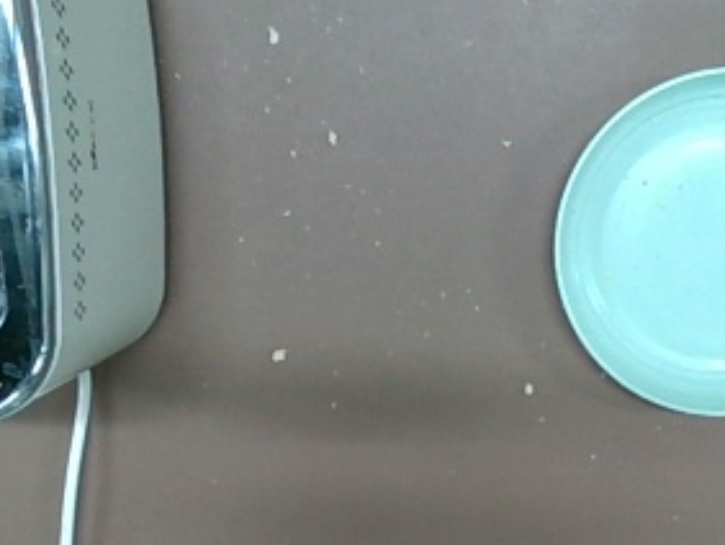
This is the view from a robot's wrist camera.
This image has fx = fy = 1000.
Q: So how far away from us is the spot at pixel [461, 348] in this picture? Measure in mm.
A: around 591 mm
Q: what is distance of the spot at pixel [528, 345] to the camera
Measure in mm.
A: around 587 mm
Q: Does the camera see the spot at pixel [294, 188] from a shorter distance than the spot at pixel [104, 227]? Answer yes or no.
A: no
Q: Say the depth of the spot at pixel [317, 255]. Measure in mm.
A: around 593 mm
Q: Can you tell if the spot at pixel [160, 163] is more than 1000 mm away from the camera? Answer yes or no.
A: no
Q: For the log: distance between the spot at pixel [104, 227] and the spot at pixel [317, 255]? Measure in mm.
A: around 143 mm
